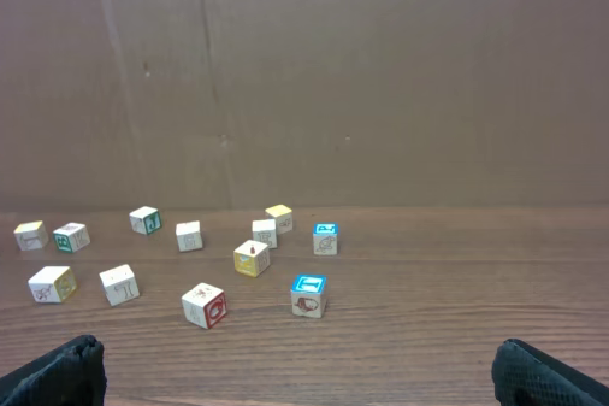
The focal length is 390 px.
What camera-frame translation would place the wooden cube at pixel (204, 301) exactly where the green-faced cube at pixel (145, 217) is (left/right, up/down, forward/back)? [centimetres] left 13.7, up 8.0, forward 19.1
Please state how far the wooden cube at pixel (204, 301) has to travel left/right, up/down and forward/back, in directions relative to the camera, to get to the pale cube at pixel (117, 278). [centimetres] left 10.7, up 1.4, forward 4.7
Hey, can you tell me if the wooden cube at pixel (204, 301) is wider than 2 cm? Answer yes or no. yes
